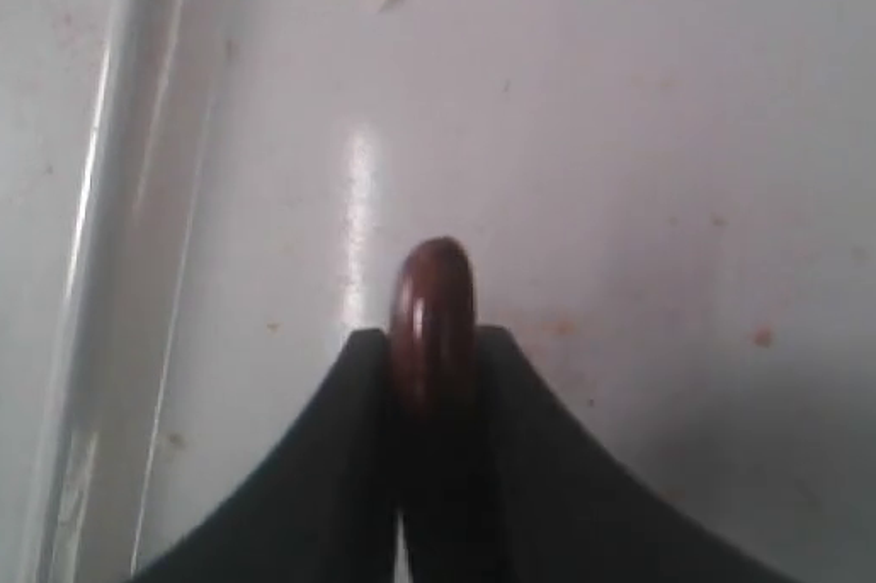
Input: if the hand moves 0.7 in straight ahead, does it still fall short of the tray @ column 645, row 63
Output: yes
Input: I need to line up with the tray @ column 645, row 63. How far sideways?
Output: right: 1.4 in
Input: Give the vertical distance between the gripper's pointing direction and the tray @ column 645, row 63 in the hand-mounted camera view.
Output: up: 1.8 in
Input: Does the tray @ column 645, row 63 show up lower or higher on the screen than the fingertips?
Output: higher
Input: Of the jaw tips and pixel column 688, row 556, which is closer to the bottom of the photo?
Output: pixel column 688, row 556
